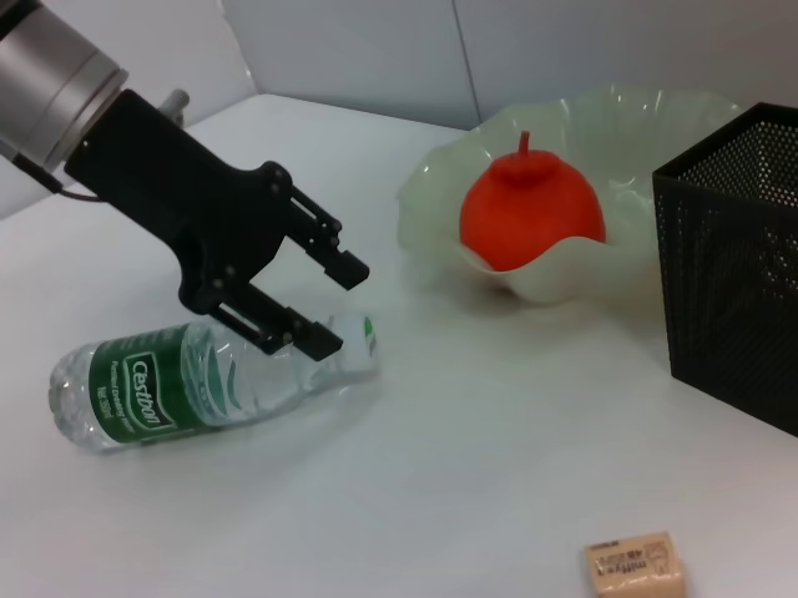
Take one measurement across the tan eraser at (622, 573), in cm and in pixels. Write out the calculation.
Actual span ≈ 3.2 cm
Edges: (590, 579), (681, 563)
Span in pixels = √((681 - 590)² + (579 - 563)²) = 92 px
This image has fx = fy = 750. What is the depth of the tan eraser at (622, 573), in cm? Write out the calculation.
Depth = focal length · actual span / span in pixels = 750 · 3.2 / 92 = 26.1 cm
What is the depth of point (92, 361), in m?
0.405
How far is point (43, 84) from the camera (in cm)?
29.5
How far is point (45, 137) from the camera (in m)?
0.302
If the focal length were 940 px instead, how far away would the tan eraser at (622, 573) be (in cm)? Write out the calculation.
Depth = focal length · actual span / span in pixels = 940 · 3.2 / 92 = 32.7 cm
